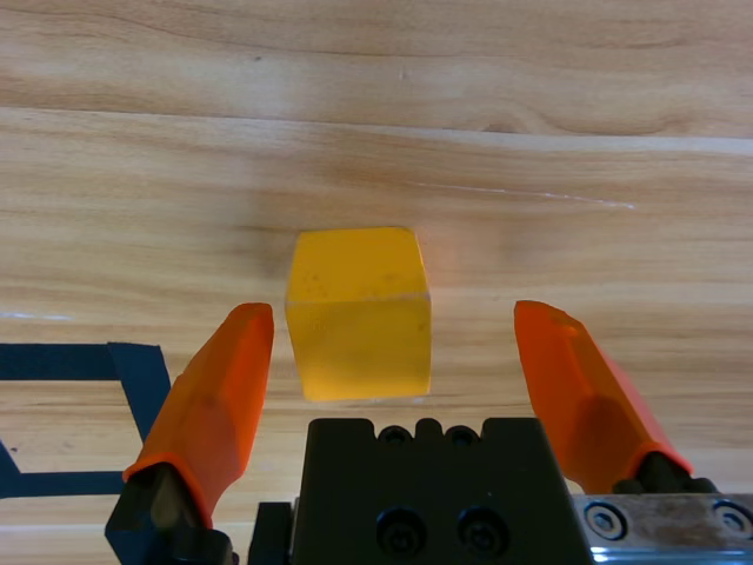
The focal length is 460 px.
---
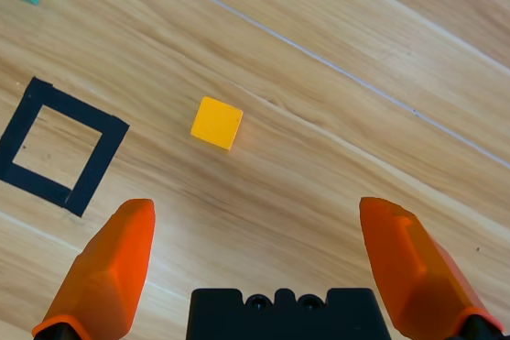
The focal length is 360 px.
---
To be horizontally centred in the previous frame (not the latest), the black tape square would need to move right.
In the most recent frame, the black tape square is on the left.
